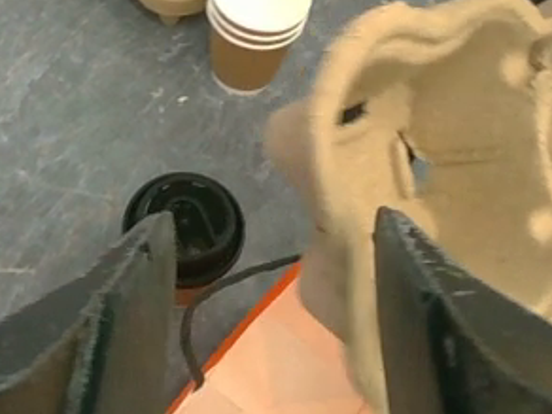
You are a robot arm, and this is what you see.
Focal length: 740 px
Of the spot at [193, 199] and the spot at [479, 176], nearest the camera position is the spot at [479, 176].
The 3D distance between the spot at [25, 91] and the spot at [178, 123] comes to 14 centimetres.
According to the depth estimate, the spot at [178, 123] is 69 centimetres from the camera.
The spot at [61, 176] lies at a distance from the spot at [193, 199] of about 16 centimetres.
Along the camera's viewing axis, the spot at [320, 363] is 61 centimetres out.
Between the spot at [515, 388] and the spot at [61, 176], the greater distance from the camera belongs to the spot at [61, 176].
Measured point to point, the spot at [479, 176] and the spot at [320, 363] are 41 centimetres apart.
